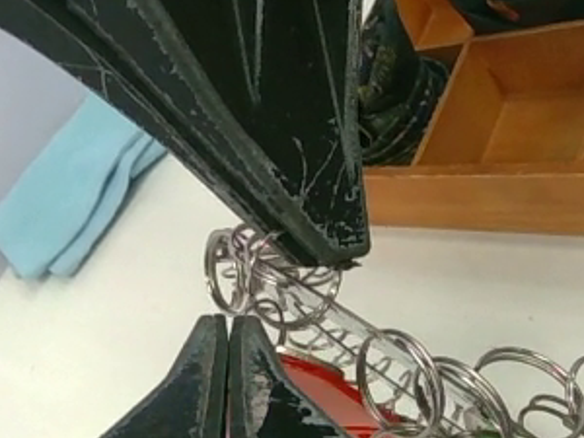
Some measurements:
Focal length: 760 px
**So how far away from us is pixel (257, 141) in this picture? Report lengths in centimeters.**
14.0 centimeters.

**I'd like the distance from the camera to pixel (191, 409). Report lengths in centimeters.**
9.5 centimeters.

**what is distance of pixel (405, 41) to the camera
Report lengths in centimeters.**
39.4 centimeters.

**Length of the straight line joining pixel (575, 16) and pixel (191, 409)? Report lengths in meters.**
0.337 meters.

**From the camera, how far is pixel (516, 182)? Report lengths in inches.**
13.4 inches.

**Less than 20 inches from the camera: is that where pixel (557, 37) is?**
Yes.

